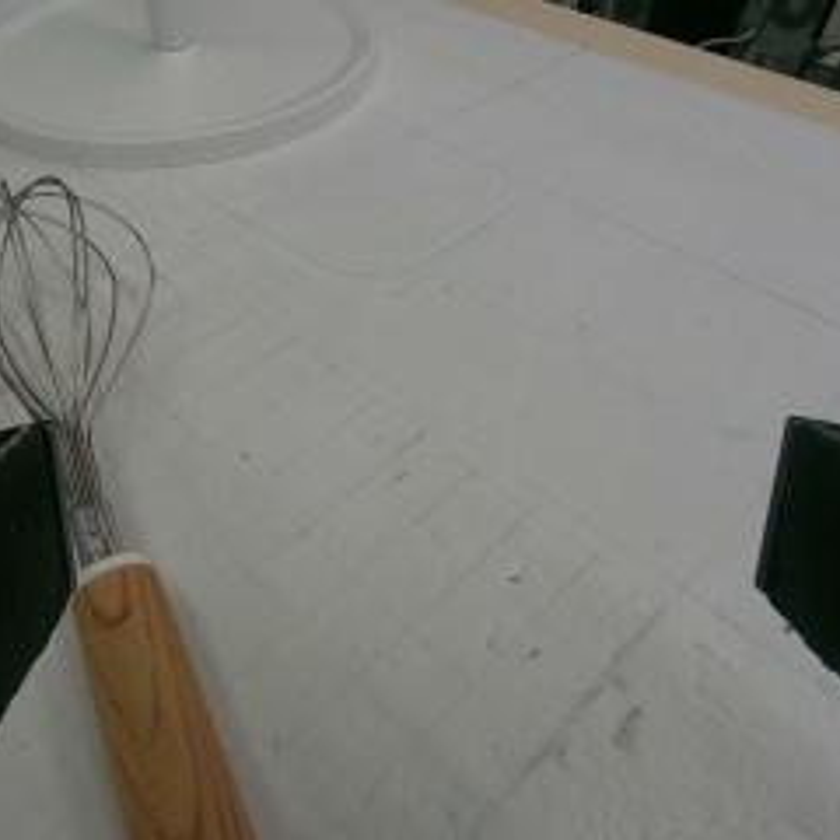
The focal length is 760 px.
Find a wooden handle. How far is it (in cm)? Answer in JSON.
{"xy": [180, 799], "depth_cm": 13.9}
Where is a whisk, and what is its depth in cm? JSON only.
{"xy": [40, 260], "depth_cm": 28.4}
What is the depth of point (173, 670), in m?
0.155
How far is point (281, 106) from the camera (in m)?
0.340
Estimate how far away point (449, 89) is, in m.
0.370
